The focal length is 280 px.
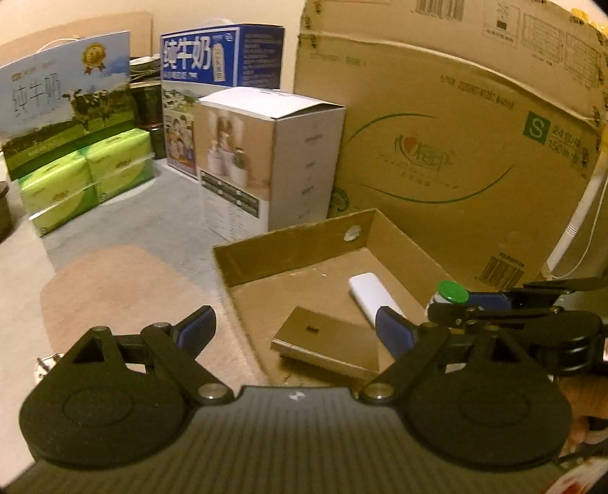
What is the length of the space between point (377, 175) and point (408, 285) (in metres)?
0.145

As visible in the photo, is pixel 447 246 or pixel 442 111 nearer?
pixel 442 111

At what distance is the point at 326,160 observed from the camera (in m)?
0.344

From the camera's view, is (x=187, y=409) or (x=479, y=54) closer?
(x=187, y=409)

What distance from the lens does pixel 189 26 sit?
3.565 feet

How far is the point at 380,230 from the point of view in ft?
1.158

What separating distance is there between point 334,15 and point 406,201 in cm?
25.8

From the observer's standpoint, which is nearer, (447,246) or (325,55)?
(325,55)

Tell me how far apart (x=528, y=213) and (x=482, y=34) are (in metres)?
0.206

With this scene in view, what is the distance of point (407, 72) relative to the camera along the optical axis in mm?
256

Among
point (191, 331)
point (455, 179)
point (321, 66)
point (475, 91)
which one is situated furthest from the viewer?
point (321, 66)

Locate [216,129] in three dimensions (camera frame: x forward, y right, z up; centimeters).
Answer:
(28.7, -8.8, 12.2)

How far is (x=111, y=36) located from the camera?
0.312 meters

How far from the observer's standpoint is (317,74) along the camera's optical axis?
1.060 ft

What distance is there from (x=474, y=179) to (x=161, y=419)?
13.29 inches

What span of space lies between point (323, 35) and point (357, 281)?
12.07 inches

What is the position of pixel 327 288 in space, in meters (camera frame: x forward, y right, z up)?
(0.324, 0.036, -0.056)

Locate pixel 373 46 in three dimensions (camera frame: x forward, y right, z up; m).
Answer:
(0.262, 0.088, 0.223)

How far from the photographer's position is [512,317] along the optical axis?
12.6 centimetres

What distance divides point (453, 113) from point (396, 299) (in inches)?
8.85

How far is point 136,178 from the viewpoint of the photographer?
0.456 metres

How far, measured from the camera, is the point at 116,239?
35.1 centimetres

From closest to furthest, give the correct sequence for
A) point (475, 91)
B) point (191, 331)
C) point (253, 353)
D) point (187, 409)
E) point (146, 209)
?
point (187, 409) → point (191, 331) → point (253, 353) → point (475, 91) → point (146, 209)
